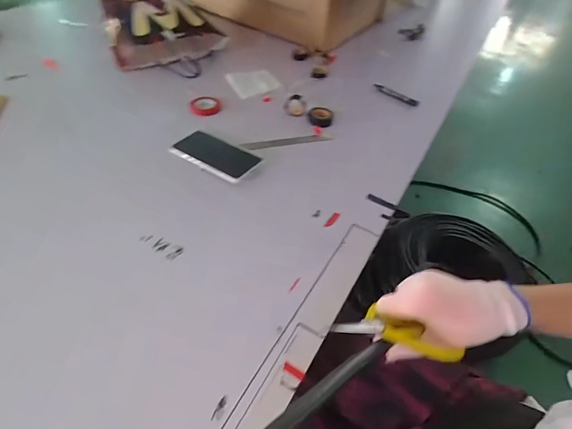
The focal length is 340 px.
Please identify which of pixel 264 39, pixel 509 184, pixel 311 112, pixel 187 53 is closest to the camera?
pixel 311 112

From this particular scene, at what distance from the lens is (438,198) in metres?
1.619

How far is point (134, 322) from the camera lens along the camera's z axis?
51.7 cm

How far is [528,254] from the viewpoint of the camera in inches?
70.80

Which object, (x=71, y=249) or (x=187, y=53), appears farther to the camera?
(x=187, y=53)

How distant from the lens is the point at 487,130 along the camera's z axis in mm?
1593

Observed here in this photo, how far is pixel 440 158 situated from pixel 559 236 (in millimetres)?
917

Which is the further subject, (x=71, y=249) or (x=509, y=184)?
(x=509, y=184)

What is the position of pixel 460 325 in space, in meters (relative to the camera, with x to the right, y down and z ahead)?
(0.175, 0.112, 0.340)

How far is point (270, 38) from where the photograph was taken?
1.027 m

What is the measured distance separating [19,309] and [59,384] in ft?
0.378

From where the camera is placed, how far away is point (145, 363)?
0.513 meters

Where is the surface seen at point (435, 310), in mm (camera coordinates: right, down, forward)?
(151, 97, 343)

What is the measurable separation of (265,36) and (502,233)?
4.997ft

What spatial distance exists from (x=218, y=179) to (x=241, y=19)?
3.089 feet

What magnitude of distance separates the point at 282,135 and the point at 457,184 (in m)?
1.345

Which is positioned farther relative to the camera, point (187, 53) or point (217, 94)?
point (187, 53)

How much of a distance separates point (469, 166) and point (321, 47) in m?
0.968

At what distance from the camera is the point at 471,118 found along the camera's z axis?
1.513 metres

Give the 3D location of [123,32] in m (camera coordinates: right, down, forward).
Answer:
(-0.382, -0.426, 0.796)

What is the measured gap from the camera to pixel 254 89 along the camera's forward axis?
0.768 meters

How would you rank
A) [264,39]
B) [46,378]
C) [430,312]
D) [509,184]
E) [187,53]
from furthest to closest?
1. [509,184]
2. [264,39]
3. [187,53]
4. [46,378]
5. [430,312]

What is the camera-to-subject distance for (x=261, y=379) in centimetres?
36.1
